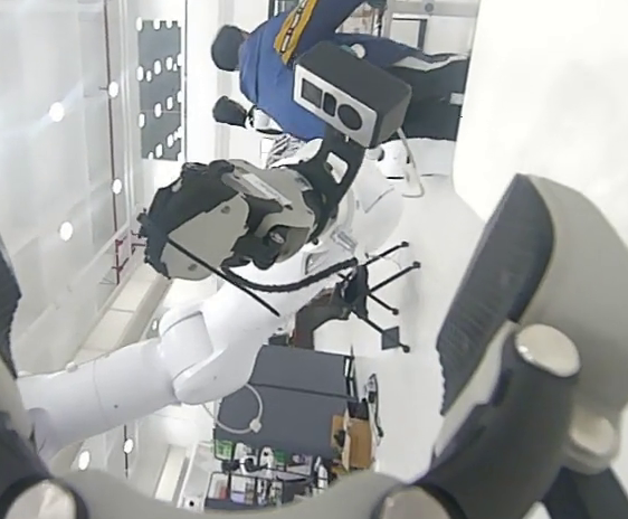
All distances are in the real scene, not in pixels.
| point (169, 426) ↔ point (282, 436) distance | 2.16m |
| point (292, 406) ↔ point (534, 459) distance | 4.73m |
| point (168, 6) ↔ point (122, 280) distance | 4.02m |
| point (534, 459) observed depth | 0.07m |
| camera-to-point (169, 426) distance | 6.05m |
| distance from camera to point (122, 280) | 7.14m |
